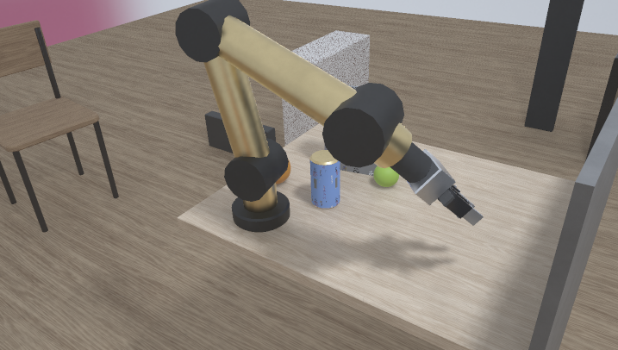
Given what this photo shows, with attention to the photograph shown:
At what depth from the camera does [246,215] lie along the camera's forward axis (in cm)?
110.3

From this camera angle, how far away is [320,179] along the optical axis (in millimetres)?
1134

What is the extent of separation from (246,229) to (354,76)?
1744 mm

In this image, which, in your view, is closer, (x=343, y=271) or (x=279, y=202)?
(x=343, y=271)

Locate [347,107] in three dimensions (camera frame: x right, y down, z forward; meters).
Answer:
(0.056, -0.098, 0.755)

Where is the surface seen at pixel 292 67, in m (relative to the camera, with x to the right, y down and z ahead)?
(-0.027, -0.176, 0.846)

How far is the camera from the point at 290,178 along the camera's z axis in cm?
129.7

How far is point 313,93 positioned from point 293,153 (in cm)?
59.8

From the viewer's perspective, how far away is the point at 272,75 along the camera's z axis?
0.860 metres

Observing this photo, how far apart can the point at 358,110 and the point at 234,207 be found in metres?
0.480

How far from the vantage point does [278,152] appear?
3.591ft

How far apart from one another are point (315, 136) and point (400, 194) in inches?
14.76

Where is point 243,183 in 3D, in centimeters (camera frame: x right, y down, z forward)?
(-13.6, 1.7, 105.9)

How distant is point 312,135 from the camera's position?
1.504m

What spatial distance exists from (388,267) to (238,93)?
443 millimetres

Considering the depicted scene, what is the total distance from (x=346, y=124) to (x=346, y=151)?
0.147 feet

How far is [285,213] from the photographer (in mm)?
1119

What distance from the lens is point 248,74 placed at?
90.8cm

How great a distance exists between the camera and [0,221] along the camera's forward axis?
247.9 centimetres
